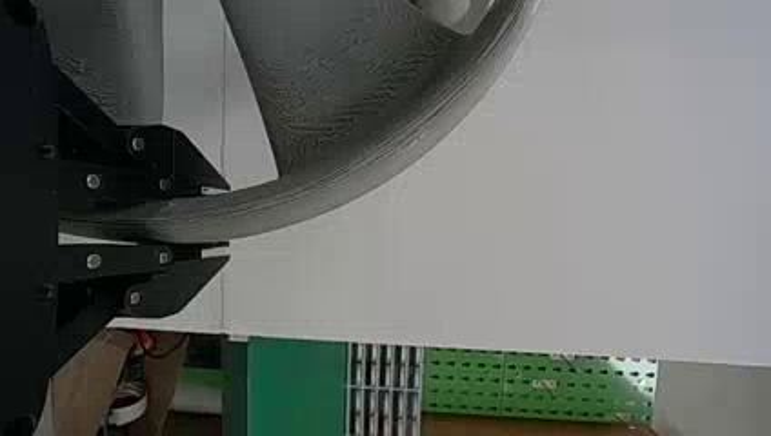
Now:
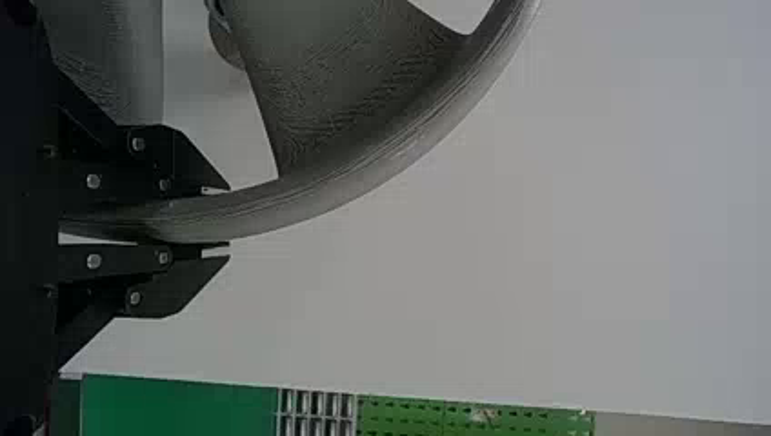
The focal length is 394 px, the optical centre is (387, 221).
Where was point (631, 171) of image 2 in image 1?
out of view
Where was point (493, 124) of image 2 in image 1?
[638, 91]
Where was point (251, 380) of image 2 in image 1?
[407, 340]
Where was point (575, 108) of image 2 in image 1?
[720, 71]
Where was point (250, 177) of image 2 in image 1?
hidden
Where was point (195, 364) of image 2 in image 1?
[355, 326]
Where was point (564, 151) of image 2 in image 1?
[708, 115]
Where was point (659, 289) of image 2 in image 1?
out of view
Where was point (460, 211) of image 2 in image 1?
[605, 177]
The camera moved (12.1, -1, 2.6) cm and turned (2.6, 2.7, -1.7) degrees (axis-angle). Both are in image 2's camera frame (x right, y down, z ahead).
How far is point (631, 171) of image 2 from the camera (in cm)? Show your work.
In image 1: out of view, so can't triangulate
Depth by eye ≈ 34.3 cm
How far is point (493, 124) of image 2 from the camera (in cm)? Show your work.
In image 1: (638, 91)
Lens distortion: small
Without the rotation = (638, 91) rotated by (-2.6, -2.7, 1.7) degrees = (613, 121)
Disparity in x = 613 - 493 = 120 px
Pixels from centre = 613 - 387 = 226 px
Depth = (focal length × move right - pixels from centre × move ahead) / disparity = (394 × 12.1 - 226 × 2.6) / 120 = (4767.4 - 587.6) / 120 = 4179.8 / 120 = 34.8 cm
